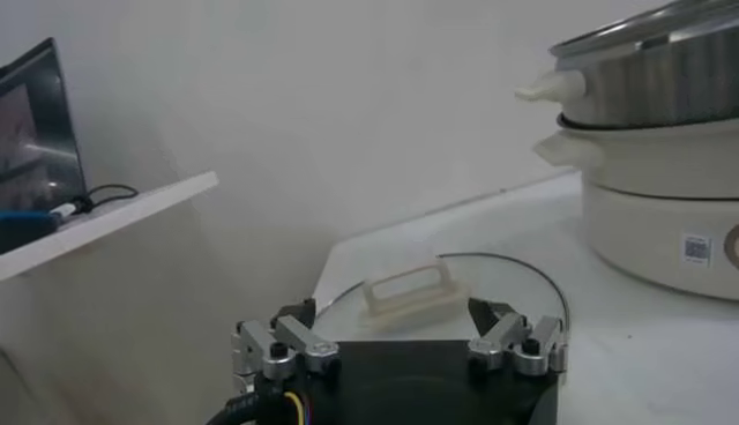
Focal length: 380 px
the depth at the spot at pixel x=172, y=110? (Unit: cm) Return JSON. -> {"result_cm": 68.5}
Distance of the spot at pixel x=66, y=25 from the lens? (Unit: cm) Return JSON. -> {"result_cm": 65.3}
Ranking the spot at pixel x=437, y=168 and the spot at pixel x=208, y=349 by distance from the camera, which comes out farther? Return JSON. -> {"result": "spot at pixel x=208, y=349"}
How far is the spot at pixel x=194, y=400 located from the spot at pixel x=338, y=61? (Unit: cm) Return JSON. -> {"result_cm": 83.5}
Please report the distance between the lens and the spot at pixel x=490, y=144. (Unit: cm) Return JSON. -> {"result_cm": 66.4}
camera to the spot at pixel x=338, y=61 distance pls
(Unit: cm) Return JSON. -> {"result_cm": 63.6}
